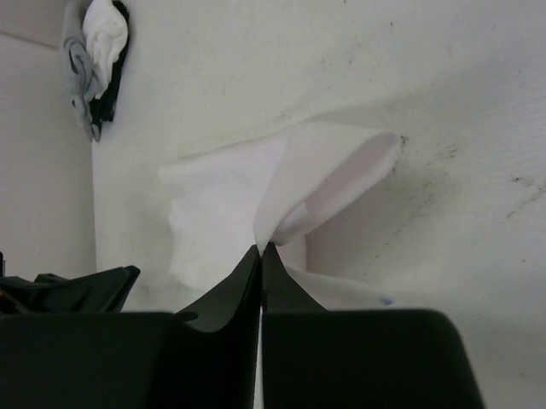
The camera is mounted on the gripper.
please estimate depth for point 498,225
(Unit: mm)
around 176mm
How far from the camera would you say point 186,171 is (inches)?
around 14.9in
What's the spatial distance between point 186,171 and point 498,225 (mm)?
around 302mm
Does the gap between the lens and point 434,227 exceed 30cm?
no
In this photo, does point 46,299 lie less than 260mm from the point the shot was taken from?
no
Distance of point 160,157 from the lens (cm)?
around 48.3cm
